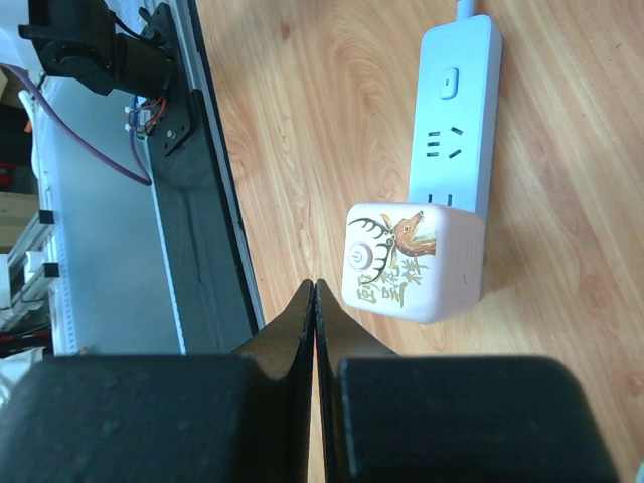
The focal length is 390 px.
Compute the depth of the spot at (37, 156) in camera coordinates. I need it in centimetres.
85.7
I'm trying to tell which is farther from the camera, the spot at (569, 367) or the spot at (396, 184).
spot at (396, 184)
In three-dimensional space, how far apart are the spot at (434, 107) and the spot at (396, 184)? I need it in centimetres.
6.3
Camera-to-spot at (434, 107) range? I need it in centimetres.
23.9
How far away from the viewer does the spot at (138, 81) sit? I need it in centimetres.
44.9
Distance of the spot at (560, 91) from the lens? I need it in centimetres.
21.9
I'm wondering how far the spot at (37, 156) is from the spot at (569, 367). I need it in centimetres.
103.0
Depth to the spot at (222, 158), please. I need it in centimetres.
43.3
